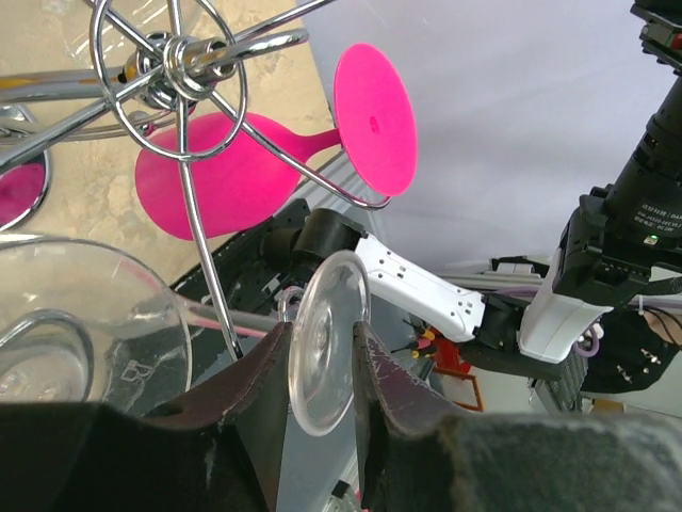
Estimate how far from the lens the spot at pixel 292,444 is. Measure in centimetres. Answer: 68.0 centimetres.
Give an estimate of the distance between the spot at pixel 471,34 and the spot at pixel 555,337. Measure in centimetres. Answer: 42.8 centimetres.
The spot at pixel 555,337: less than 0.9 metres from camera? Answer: Yes.
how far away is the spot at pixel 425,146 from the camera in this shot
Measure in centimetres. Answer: 72.2 centimetres.
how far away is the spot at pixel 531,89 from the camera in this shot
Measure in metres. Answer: 0.594 metres.
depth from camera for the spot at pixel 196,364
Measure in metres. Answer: 0.509 metres.
